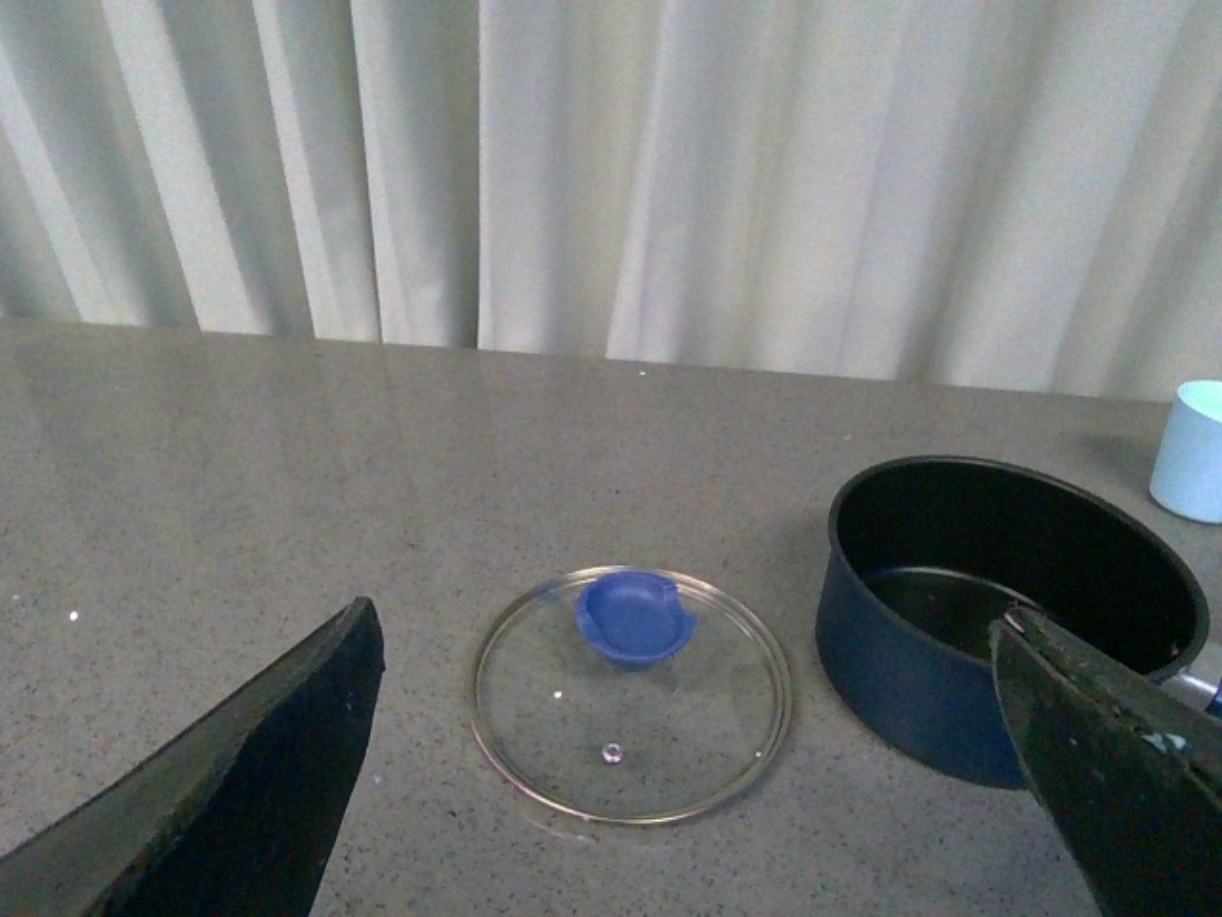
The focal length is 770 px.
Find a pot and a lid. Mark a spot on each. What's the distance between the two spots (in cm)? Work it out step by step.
Pot: pixel (944, 543), depth ≈ 46.6 cm
Lid: pixel (634, 692), depth ≈ 39.7 cm
Offset in the image plane ≈ 20.5 cm
Depth offset = 46.6 - 39.7 = 6.9 cm
Total distance = sqrt(offset in the image plane^2 + depth offset^2) = sqrt(20.5^2 + 6.9^2) = 21.6 cm
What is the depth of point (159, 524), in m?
0.518
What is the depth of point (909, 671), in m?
0.336
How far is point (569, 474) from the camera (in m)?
0.574
